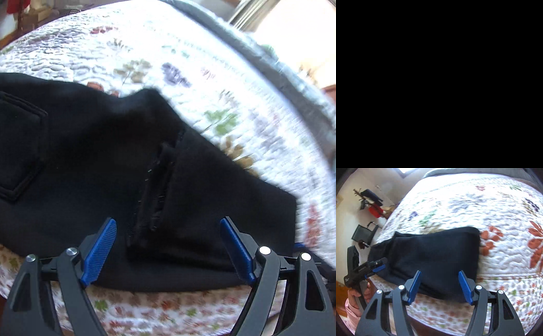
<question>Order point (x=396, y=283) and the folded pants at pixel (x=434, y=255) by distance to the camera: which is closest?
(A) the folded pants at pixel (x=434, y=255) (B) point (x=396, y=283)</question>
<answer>A</answer>
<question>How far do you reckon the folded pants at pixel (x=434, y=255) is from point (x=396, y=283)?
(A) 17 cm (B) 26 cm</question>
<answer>A</answer>
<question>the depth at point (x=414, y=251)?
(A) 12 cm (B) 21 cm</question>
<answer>B</answer>
